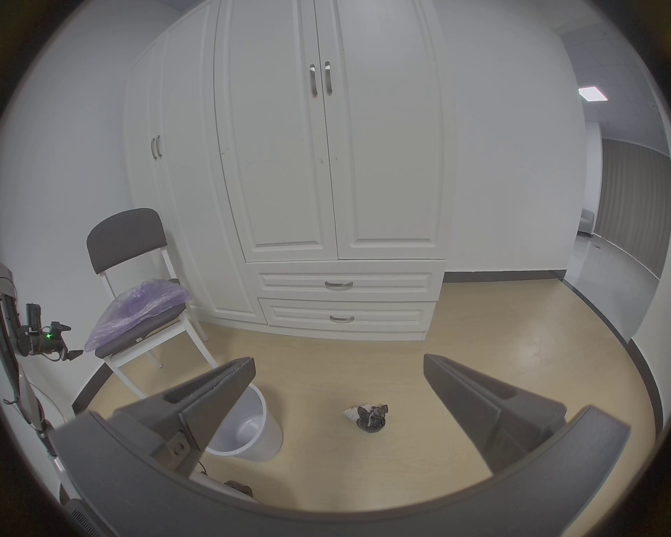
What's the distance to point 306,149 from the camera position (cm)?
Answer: 49.6
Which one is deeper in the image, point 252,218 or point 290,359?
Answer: point 290,359
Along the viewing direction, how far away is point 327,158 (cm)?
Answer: 50.1
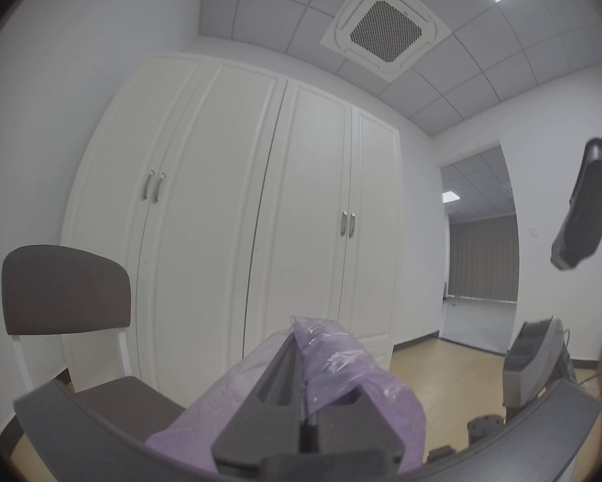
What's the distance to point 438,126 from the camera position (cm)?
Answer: 196.0
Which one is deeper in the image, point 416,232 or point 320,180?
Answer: point 416,232
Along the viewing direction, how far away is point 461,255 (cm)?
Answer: 487.8
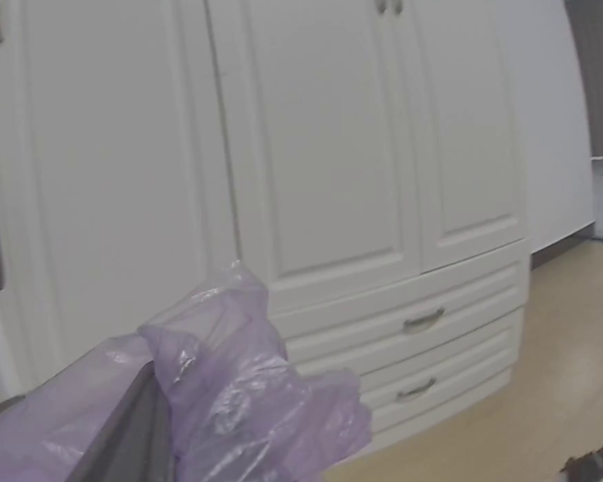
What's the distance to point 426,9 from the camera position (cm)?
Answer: 72.0
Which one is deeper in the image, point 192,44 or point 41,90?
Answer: point 192,44
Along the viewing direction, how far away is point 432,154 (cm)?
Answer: 77.3
